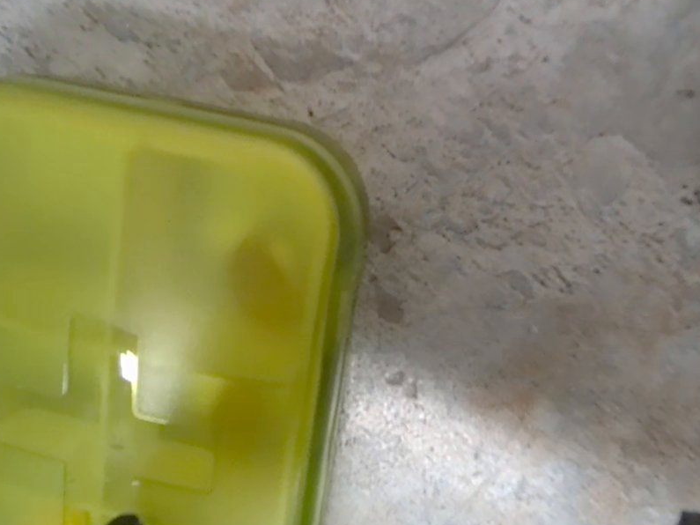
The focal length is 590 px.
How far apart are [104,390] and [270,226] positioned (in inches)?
1.57

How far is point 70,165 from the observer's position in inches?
3.74

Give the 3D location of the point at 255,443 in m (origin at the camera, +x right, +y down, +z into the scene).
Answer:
(-0.015, 0.027, 0.102)

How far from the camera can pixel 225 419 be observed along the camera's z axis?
102mm

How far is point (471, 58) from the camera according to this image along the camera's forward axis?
9.7 centimetres

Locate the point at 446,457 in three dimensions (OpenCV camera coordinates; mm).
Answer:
(20, 35, 120)

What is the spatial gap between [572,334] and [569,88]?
4.2 cm

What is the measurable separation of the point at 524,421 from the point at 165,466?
2.54 inches

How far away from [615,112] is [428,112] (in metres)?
0.03

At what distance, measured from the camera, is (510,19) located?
0.09 metres

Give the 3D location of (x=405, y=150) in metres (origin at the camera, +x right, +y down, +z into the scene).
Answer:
(0.010, -0.019, 0.104)

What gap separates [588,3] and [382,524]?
0.331 feet

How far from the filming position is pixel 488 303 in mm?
109

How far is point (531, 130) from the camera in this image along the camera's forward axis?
0.10 m

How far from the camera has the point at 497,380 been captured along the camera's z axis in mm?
113

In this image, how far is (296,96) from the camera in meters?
0.10

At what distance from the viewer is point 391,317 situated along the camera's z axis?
0.11 meters

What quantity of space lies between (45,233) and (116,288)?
14mm
